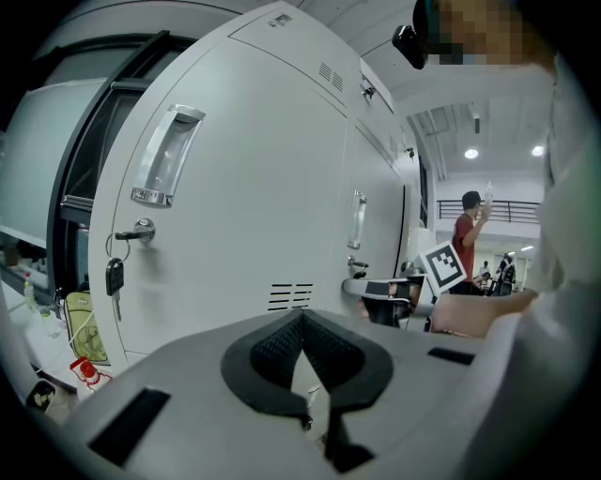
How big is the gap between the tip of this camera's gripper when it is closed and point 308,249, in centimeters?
9.4

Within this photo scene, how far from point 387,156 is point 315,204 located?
0.320 meters

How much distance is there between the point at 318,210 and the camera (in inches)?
7.89

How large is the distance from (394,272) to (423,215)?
5482mm

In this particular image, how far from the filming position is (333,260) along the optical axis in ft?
0.742

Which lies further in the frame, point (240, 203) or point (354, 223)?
point (354, 223)

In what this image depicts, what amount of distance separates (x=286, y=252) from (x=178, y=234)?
12.0cm

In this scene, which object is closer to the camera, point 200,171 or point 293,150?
point 200,171

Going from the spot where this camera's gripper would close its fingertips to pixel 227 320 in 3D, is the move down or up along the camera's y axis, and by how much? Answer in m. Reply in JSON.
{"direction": "down", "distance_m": 0.040}

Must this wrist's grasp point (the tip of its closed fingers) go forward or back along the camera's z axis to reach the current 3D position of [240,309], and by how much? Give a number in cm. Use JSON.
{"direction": "forward", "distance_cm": 3.8}

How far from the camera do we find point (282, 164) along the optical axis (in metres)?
0.162

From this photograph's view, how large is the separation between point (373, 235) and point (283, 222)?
219mm

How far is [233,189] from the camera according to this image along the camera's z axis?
134mm

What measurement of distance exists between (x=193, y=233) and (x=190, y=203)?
0.095 ft

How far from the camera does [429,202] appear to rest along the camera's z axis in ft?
14.758

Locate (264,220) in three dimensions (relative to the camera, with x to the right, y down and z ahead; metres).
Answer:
(-0.041, -0.021, 0.157)

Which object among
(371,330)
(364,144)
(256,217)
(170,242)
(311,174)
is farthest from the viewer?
(364,144)

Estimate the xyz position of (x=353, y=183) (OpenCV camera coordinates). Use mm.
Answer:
(97, -104, 242)

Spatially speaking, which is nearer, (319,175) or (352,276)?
(319,175)

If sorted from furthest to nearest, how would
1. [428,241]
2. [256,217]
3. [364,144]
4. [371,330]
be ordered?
[428,241], [364,144], [256,217], [371,330]

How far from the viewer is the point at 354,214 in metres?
0.247

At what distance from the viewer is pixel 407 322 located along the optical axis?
0.180 m

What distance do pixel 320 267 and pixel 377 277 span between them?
20.9cm

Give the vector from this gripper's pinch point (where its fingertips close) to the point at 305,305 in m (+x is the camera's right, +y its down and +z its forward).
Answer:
(-0.001, 0.046, 0.092)

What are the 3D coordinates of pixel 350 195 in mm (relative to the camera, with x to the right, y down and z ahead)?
(89, -79, 239)

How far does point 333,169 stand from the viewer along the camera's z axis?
211 mm

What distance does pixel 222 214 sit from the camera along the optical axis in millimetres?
131
